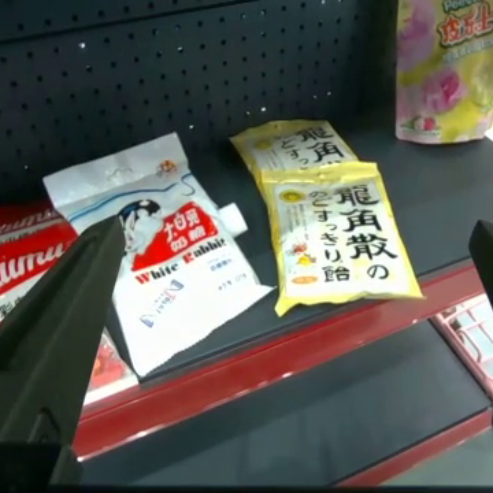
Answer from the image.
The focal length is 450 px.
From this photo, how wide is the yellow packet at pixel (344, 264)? About 0.124 meters
